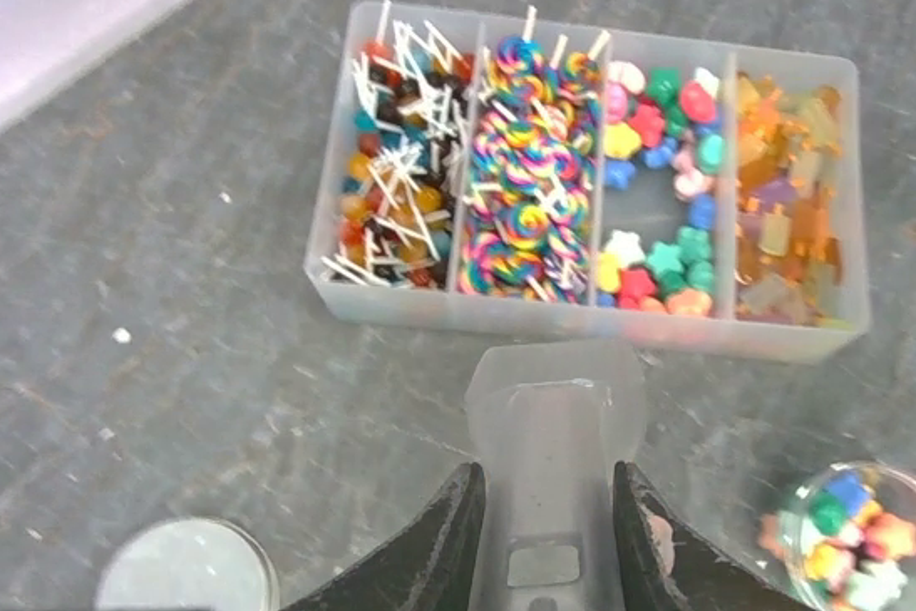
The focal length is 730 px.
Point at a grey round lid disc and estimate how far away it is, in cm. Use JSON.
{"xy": [190, 564], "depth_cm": 36.0}
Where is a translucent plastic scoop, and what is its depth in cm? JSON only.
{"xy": [555, 400], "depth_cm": 13.8}
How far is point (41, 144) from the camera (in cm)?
42.2
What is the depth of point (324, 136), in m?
0.439
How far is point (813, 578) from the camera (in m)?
0.367
